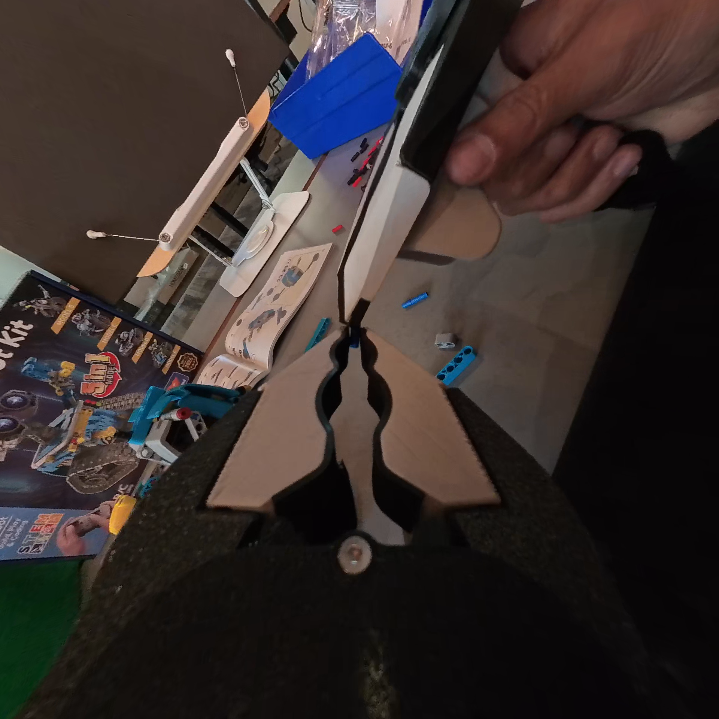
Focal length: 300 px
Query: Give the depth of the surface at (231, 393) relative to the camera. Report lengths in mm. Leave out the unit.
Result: 228
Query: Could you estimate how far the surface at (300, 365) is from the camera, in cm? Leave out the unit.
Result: 10.5
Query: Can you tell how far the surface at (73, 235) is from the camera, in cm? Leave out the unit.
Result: 39.3
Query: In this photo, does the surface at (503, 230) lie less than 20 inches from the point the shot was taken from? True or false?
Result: true
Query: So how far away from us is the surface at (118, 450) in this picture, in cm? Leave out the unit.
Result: 43.1
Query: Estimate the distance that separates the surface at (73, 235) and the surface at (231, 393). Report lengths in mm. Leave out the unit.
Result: 371
